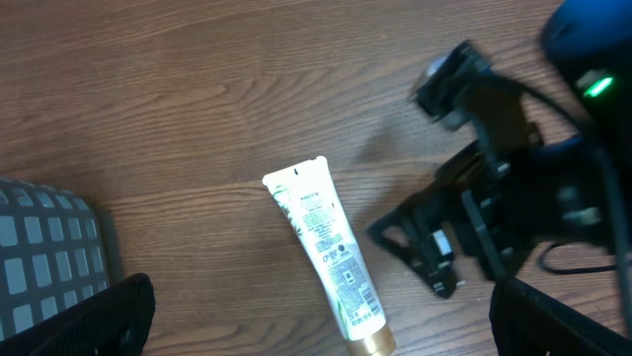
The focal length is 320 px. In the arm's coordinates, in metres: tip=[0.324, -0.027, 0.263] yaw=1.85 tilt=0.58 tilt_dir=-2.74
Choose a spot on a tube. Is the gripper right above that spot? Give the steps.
Tube: at (299, 186)
Where the gripper would land: (335, 239)
Gap right in the picture ≈ -0.038 m
Gap up in the picture ≈ 0.055 m
Picture right, in the arm's axes = (cos(yaw), sin(yaw)) = (cos(1.85), sin(1.85)) = (-0.276, 0.961)
Picture up, in the arm's axes = (-sin(yaw), cos(yaw)) = (-0.961, -0.276)
Move = gap right × picture right + gap up × picture up = -0.038 × (-0.276, 0.961) + 0.055 × (-0.961, -0.276) = (-0.042, -0.052) m
Target = tip + move = (0.324, -0.027) + (-0.042, -0.052) = (0.282, -0.079) m
Distance to move = √((-0.042)² + (-0.052)²) = 0.067 m
Lined up (within 0.02 m)? 0.067 ≥ 0.02, so no
